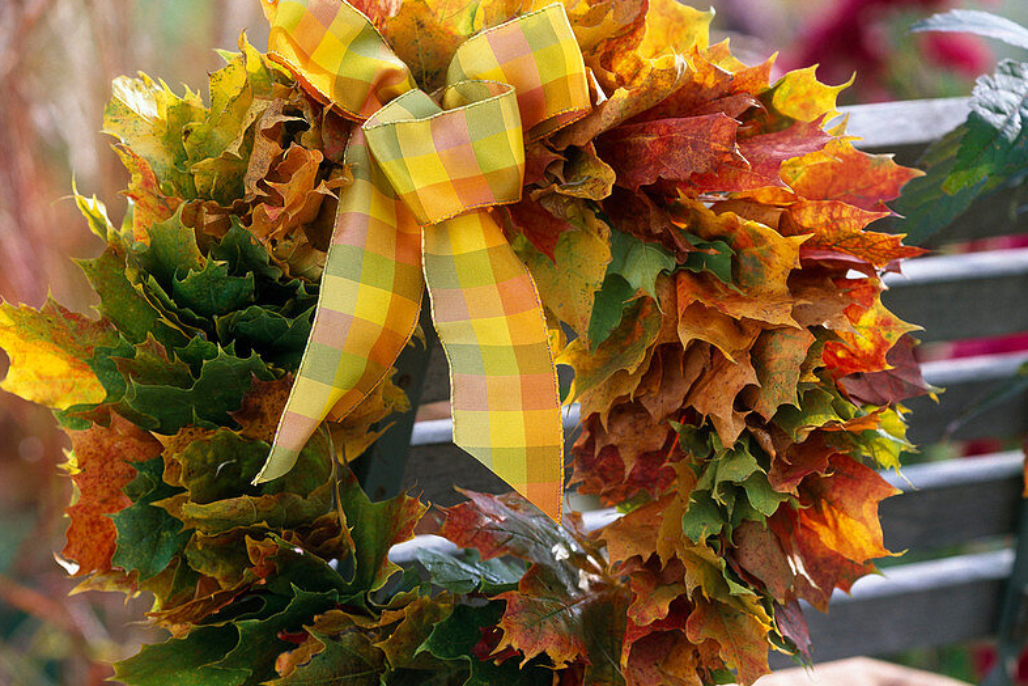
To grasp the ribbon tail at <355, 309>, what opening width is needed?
4.1cm.

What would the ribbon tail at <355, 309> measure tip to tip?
14.6cm.

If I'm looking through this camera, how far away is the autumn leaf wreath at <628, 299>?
70.1cm.

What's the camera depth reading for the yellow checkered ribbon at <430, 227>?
69.0cm.

